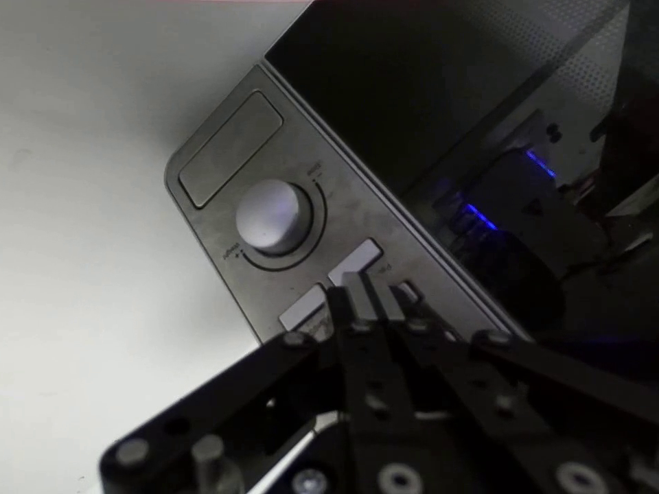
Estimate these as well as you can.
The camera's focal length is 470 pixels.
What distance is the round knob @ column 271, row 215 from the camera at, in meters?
0.191
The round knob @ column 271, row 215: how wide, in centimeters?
3.1
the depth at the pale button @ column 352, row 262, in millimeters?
181
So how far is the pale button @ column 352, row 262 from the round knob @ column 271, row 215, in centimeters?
3.8
